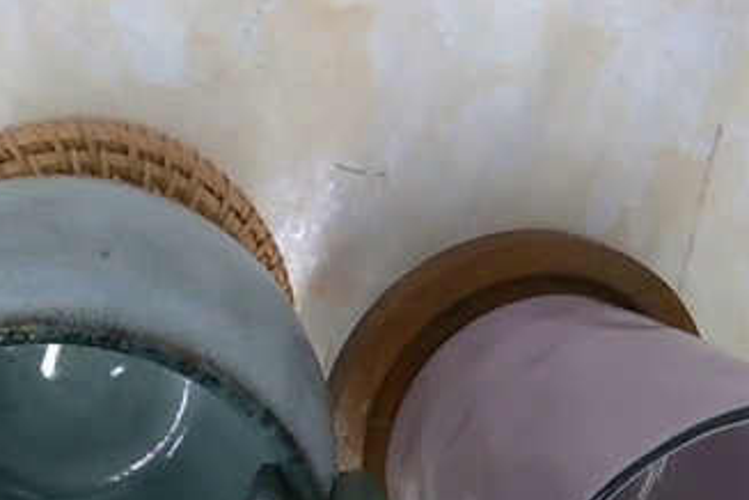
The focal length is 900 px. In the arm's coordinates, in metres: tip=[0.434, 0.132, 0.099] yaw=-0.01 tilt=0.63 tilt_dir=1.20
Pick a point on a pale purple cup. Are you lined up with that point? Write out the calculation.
Pale purple cup: pixel (615, 482)
Going straight down, the gripper lands at: (251, 346)
Error right in the picture ≈ 0.043 m
Error up in the picture ≈ 0.001 m
Picture right, in the arm's axes = (cos(yaw), sin(yaw)) = (cos(-0.01), sin(-0.01)) = (1.000, -0.010)
Picture up, in the arm's axes = (-sin(yaw), cos(yaw)) = (0.010, 1.000)
Move = error right × picture right + error up × picture up = 0.043 × (1.000, -0.010) + 0.001 × (0.010, 1.000) = (0.043, 0.001) m
Goal = tip + move = (0.434, 0.132) + (0.043, 0.001) = (0.477, 0.133) m
Distance to move = √(0.043² + 0.001²) = 0.043 m
Lined up (within 0.02 m)? 0.043 ≥ 0.02, so no
